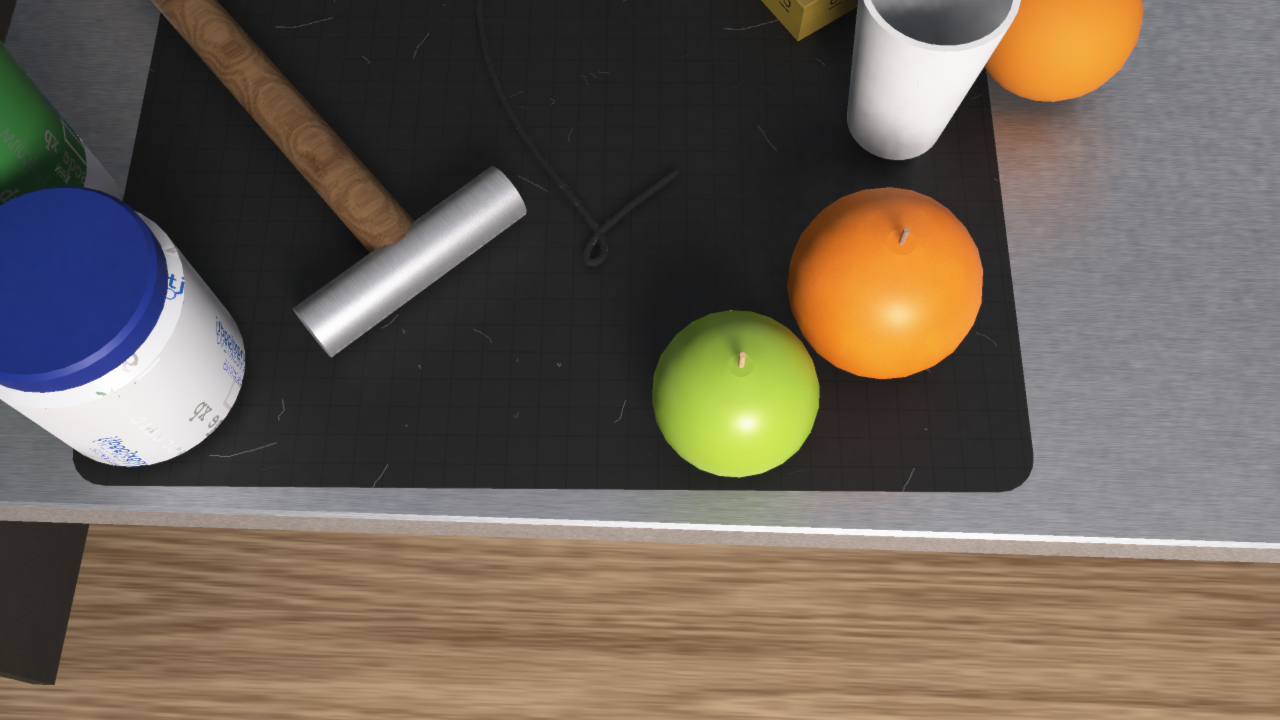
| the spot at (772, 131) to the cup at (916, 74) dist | 9.6 centimetres |
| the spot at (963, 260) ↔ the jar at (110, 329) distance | 32.4 centimetres |
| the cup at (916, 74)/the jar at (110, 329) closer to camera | the jar |
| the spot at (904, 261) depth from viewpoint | 45.8 centimetres |
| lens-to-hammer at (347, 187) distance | 52.8 centimetres |
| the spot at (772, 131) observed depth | 56.8 centimetres |
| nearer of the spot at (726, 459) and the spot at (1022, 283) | the spot at (726, 459) |
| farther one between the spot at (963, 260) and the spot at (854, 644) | the spot at (854, 644) |
